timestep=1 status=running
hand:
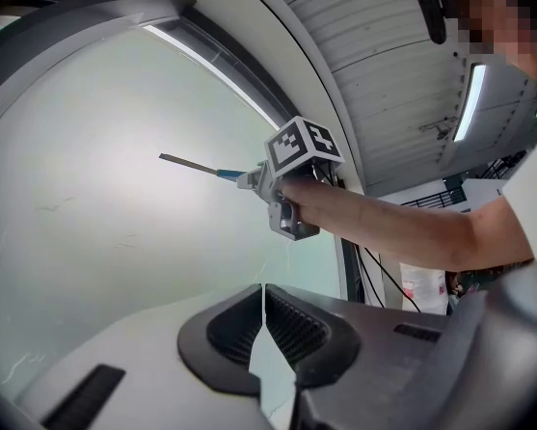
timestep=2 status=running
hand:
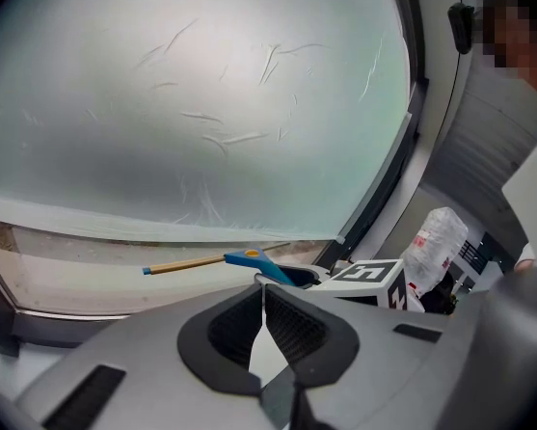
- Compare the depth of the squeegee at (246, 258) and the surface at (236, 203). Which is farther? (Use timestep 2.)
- The surface at (236, 203)
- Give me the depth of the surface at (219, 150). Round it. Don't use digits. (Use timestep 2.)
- Twenty-two centimetres
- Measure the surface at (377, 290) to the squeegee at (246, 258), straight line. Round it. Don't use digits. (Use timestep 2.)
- Nineteen centimetres
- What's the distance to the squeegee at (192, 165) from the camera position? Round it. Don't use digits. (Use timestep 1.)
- Twenty-eight centimetres
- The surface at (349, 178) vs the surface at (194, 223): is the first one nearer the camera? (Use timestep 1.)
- No
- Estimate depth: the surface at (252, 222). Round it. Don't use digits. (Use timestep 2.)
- Thirty-seven centimetres
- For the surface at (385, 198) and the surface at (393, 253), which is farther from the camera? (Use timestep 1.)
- The surface at (385, 198)
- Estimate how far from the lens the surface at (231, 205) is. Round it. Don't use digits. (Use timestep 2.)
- Thirty centimetres
